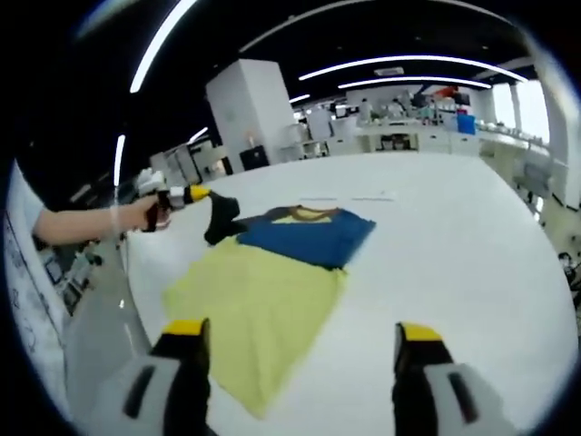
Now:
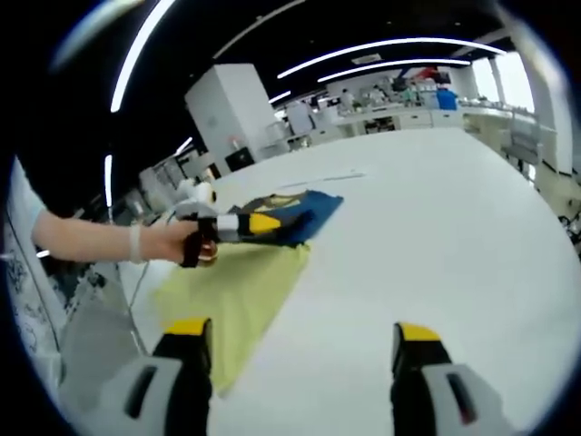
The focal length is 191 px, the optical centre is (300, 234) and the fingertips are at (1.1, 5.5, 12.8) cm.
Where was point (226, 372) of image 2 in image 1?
[262, 394]
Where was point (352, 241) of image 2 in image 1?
[388, 271]
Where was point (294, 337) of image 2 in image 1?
[335, 363]
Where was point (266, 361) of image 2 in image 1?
[303, 385]
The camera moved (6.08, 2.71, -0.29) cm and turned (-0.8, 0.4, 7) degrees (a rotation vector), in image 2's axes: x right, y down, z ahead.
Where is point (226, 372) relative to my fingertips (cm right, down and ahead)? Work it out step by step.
Match in image 1: (262, 394)
Lens distortion: too large to triangulate
Depth by eye ≈ 16.1 cm
Right of the camera ≈ -8.3 cm
Down from the camera ≈ 15.5 cm
From the fingertips = (right, down, depth) - fingertips = (-8.3, 15.5, 16.1) - (1.1, 5.5, 12.8) = (-9.4, 10.0, 3.3) cm
Is that point where the fingertips would close? no
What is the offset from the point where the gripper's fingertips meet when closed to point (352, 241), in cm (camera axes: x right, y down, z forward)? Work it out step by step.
Match in image 1: (388, 271)
Lens distortion: too large to triangulate
Depth by eye ≈ 27.2 cm
Right of the camera ≈ 7.7 cm
Down from the camera ≈ 1.0 cm
From the fingertips = (right, down, depth) - fingertips = (7.7, 1.0, 27.2) - (1.1, 5.5, 12.8) = (6.6, -4.5, 14.4) cm
Is that point where the fingertips would close? no
